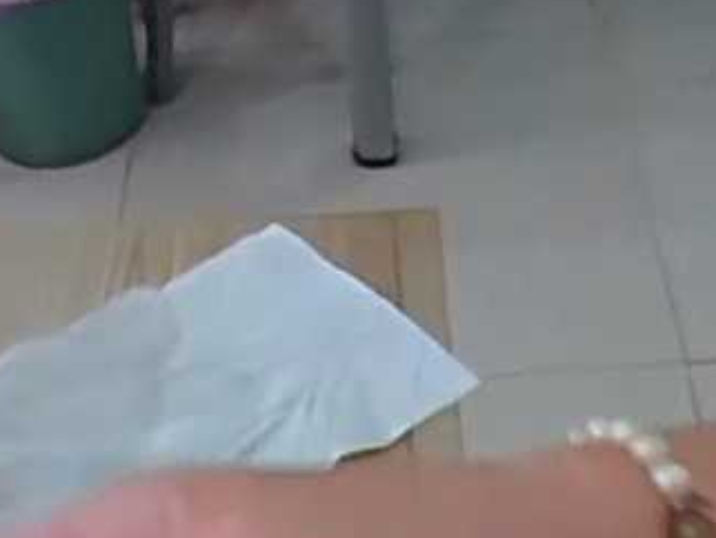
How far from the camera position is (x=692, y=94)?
5.715ft

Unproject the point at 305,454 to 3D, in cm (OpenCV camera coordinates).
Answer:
(-1.3, 4.9, 37.8)

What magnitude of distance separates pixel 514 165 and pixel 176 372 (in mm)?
1329

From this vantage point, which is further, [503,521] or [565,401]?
[565,401]

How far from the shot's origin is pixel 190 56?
179.9cm

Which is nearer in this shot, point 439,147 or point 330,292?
point 330,292

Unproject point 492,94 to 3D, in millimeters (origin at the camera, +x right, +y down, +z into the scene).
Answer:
(175, -227, 1785)

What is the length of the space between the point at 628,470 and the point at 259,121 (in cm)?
149.3

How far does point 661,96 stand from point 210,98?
0.578 metres

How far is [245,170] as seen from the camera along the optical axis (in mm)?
1692

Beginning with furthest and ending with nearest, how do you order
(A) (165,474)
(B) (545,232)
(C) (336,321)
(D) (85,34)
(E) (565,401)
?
(B) (545,232) → (D) (85,34) → (E) (565,401) → (C) (336,321) → (A) (165,474)

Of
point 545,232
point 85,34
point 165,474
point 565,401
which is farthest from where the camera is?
point 545,232

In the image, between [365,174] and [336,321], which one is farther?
[365,174]

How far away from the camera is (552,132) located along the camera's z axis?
5.659ft

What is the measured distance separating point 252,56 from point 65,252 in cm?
34.7

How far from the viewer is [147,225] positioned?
1710 millimetres

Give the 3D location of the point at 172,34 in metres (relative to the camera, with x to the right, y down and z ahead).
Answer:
(-0.233, -0.298, 1.775)

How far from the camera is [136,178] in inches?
67.24

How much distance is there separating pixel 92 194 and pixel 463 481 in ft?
4.891

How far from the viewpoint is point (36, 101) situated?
1575 mm

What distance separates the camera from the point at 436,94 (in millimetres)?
1762

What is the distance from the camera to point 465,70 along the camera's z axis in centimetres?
184.5

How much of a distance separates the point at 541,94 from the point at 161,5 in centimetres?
49.4
